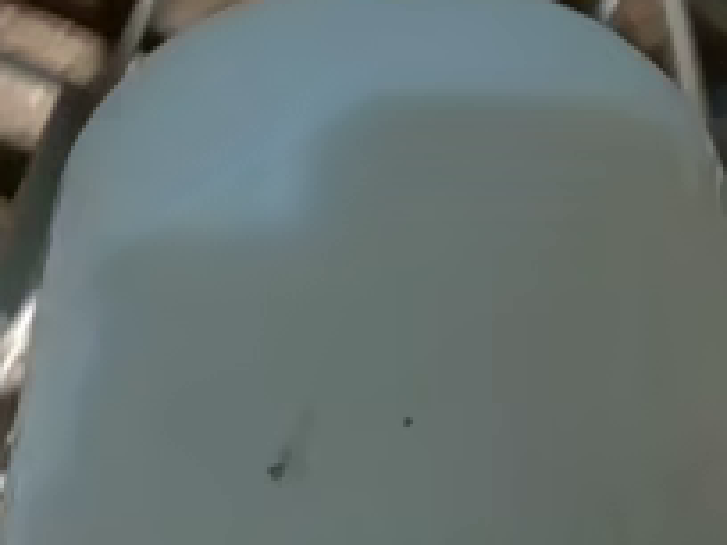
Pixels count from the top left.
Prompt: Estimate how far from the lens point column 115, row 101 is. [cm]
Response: 10.1 centimetres

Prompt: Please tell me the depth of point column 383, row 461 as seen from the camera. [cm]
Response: 7.4 centimetres

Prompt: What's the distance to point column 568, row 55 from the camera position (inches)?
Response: 3.7 inches

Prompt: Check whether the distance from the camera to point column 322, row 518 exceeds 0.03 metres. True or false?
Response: true

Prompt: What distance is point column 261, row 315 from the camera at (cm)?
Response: 8.0 centimetres

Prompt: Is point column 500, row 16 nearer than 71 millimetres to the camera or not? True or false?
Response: false

